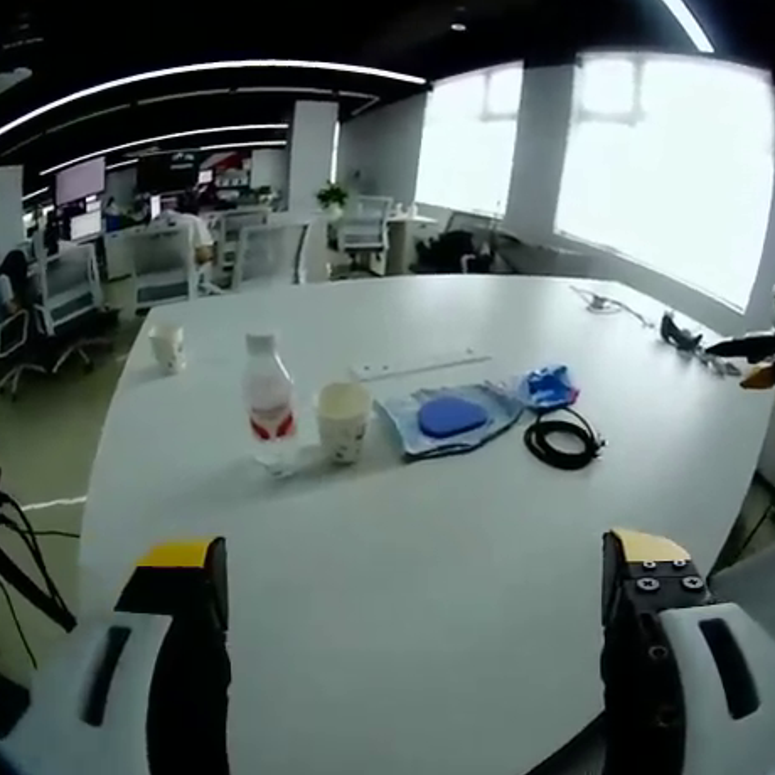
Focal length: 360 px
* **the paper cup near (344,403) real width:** 53 millimetres.
